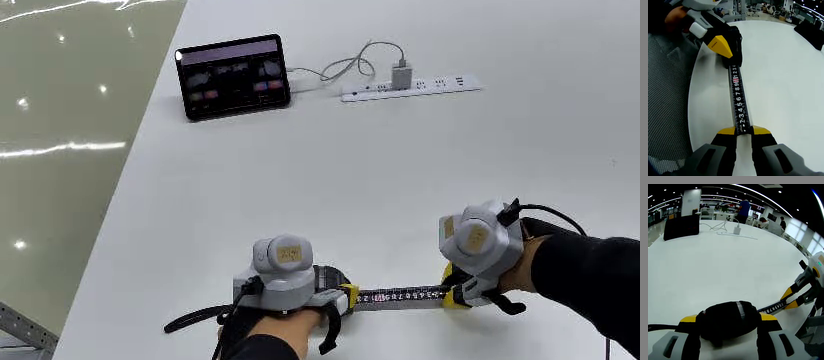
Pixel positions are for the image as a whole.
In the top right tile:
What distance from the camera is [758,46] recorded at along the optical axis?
0.697 feet

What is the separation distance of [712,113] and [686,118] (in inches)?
3.40

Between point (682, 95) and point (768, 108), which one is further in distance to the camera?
point (682, 95)

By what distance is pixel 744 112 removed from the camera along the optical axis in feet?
0.403

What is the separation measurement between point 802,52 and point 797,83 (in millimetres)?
175

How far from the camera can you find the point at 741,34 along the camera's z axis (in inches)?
10.23

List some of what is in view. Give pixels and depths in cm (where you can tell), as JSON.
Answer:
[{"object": "grey mesh chair", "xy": [655, 92]}, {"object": "case", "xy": [734, 45], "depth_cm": 13.6}, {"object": "numbered blade", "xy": [738, 96], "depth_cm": 13.7}]

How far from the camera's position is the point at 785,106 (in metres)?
0.127

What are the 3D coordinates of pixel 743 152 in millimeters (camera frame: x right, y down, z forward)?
(10, 112, 102)

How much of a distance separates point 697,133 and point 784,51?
0.320 metres

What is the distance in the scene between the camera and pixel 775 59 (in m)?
0.182

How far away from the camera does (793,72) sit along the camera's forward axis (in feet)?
0.518

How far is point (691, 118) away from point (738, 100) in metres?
0.110

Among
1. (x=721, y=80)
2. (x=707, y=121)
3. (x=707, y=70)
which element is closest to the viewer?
(x=707, y=121)

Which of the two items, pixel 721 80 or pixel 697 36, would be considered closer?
pixel 697 36

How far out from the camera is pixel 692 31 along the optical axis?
95 millimetres

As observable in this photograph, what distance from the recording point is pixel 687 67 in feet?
0.674

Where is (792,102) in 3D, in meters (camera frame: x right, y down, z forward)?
(0.115, 0.029, 0.128)
